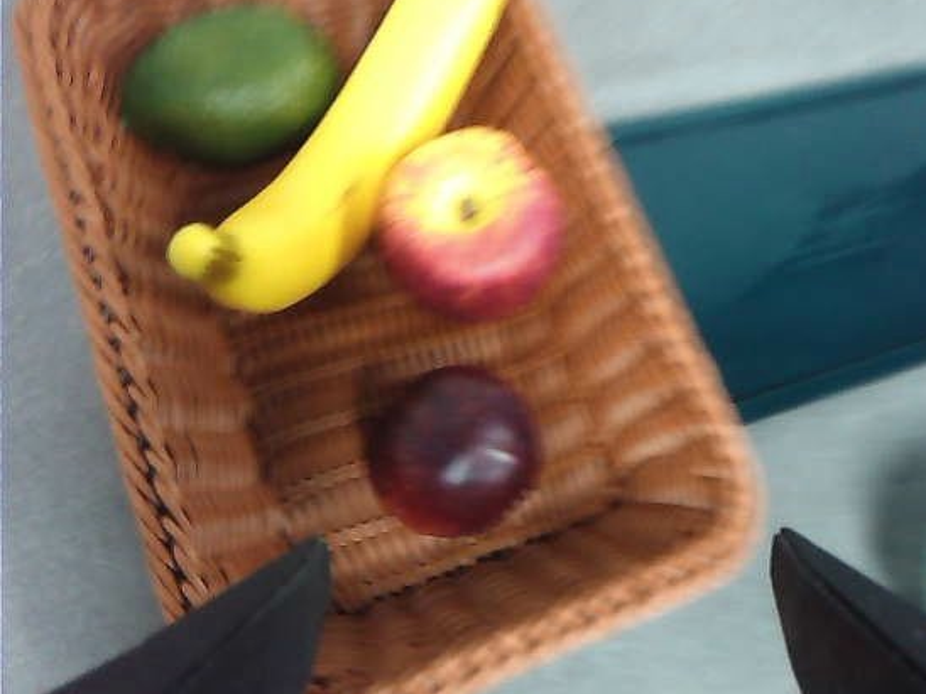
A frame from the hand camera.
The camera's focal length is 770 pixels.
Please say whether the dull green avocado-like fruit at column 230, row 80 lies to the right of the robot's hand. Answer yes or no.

no

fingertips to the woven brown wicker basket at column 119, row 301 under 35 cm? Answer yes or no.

yes

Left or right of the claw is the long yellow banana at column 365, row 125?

Should be left.

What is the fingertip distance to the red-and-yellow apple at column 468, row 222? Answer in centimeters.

Approximately 17 cm.

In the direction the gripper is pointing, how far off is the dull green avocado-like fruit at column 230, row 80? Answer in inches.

Roughly 8 in.

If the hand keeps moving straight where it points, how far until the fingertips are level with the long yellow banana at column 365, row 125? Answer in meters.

0.21 m forward.

